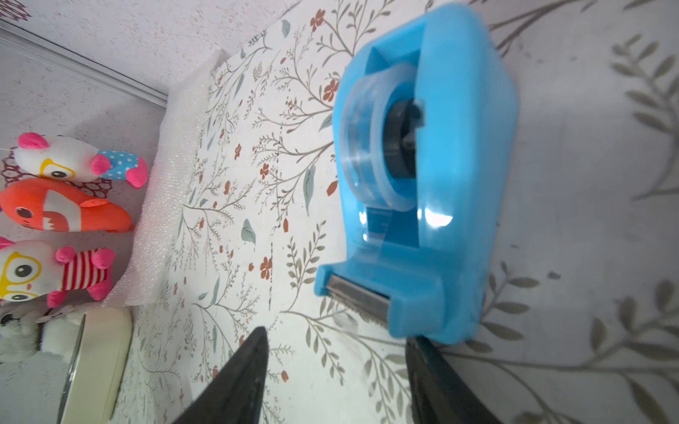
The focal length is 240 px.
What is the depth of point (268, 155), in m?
0.216
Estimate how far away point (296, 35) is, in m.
0.219
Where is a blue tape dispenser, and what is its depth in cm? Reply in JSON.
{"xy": [425, 113], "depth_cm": 6.8}
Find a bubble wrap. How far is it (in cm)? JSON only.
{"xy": [140, 283], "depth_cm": 44.8}
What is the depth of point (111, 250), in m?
0.573
